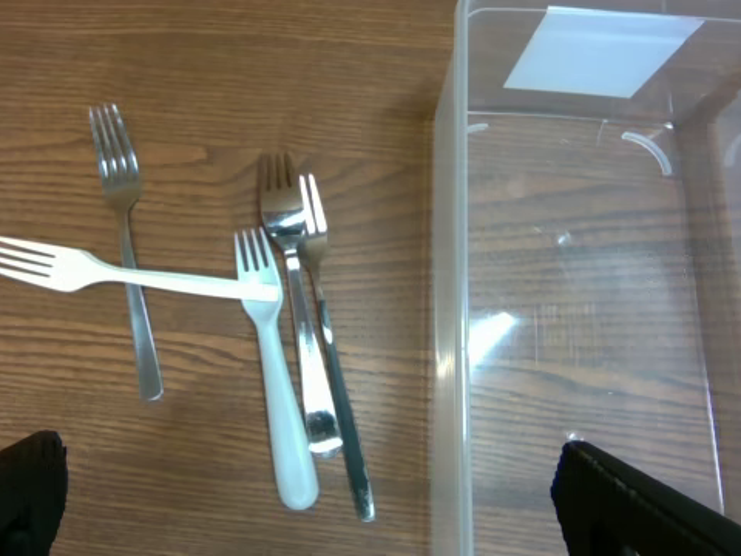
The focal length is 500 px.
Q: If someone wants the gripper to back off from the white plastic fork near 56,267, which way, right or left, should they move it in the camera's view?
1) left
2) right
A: 2
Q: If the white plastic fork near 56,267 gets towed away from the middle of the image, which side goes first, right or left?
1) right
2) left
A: 2
